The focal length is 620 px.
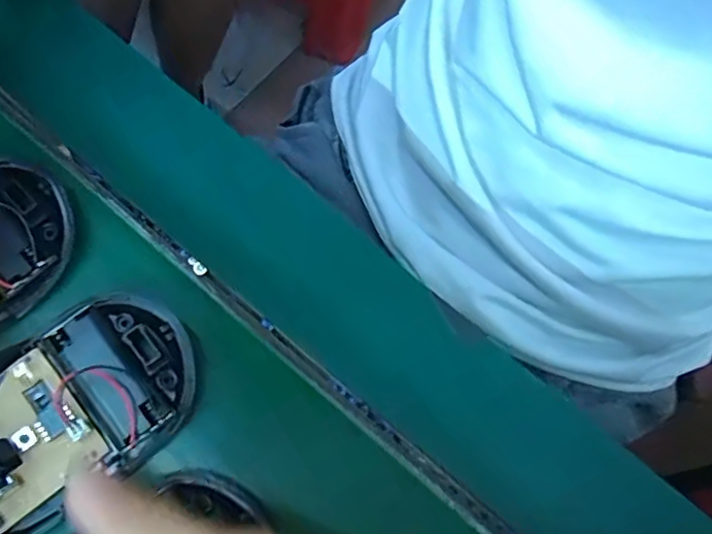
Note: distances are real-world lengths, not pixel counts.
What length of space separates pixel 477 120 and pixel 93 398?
0.241m

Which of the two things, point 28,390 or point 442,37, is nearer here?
point 28,390

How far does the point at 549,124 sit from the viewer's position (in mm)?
297

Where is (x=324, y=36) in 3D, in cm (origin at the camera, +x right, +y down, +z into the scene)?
(-6.6, -42.7, 115.8)

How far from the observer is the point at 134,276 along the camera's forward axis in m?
0.233

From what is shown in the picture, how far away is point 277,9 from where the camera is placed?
3.734 ft

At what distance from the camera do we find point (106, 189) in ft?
0.775

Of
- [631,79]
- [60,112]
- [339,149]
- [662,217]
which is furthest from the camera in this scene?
[339,149]

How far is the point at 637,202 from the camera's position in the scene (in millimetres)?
320

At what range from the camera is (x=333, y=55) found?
1205 mm

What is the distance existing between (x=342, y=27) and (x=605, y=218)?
92.8 cm

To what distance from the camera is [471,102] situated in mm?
342

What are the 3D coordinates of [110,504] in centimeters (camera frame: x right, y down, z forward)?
(-6.4, 6.2, 15.2)

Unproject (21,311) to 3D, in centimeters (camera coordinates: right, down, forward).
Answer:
(-12.2, 1.6, 20.8)

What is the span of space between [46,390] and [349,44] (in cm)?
109.8

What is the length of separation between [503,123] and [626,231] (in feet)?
0.264

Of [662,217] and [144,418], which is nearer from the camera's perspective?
[144,418]

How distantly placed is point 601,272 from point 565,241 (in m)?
0.026

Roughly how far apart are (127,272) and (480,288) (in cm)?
21.8

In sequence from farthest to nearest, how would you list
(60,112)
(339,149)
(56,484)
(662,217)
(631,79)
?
1. (339,149)
2. (662,217)
3. (631,79)
4. (60,112)
5. (56,484)

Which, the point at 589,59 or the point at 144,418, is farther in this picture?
the point at 589,59

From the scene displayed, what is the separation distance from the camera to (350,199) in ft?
1.377

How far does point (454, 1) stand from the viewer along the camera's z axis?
34.1cm
